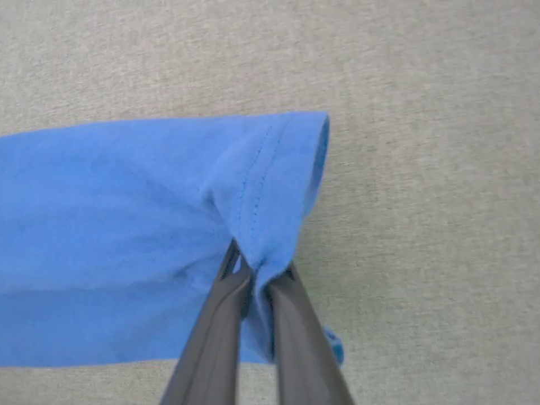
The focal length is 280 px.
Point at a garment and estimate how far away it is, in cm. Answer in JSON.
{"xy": [70, 224], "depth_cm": 15.8}
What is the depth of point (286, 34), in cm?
16.0
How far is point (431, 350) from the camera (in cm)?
12.9
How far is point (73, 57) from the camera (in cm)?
18.4
